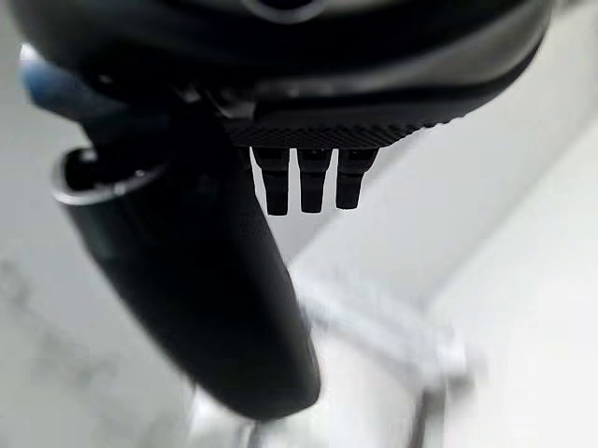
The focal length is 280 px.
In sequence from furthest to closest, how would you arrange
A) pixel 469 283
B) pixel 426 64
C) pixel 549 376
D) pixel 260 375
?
1. pixel 469 283
2. pixel 549 376
3. pixel 260 375
4. pixel 426 64

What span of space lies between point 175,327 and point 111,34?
0.053 meters

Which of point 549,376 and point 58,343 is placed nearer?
point 549,376

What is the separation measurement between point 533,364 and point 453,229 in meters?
0.326

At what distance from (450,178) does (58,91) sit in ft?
2.451

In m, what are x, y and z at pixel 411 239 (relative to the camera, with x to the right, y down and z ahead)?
(0.261, 0.013, 0.651)

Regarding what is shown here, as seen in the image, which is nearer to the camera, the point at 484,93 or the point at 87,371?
the point at 484,93

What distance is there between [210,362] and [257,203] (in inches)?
1.57

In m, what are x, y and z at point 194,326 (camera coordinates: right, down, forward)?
(-0.022, 0.020, 0.061)

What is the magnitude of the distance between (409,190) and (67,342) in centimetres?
92.7

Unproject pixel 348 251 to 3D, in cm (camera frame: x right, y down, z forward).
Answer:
(12.1, 4.4, 68.8)

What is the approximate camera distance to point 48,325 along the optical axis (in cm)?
70.0

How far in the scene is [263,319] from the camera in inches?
2.58

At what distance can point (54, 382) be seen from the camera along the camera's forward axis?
689 mm

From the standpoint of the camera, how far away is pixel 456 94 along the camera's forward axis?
56 millimetres

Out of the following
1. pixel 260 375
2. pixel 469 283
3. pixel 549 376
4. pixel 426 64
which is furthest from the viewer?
pixel 469 283

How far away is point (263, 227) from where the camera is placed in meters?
0.064

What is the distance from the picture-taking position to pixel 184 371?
0.228 feet

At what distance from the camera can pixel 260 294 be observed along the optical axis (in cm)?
6.3

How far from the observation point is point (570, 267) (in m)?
0.437

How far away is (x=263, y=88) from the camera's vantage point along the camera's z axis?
5.1 cm

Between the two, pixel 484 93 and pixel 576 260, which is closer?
pixel 484 93

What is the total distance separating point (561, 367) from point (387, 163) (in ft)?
1.742
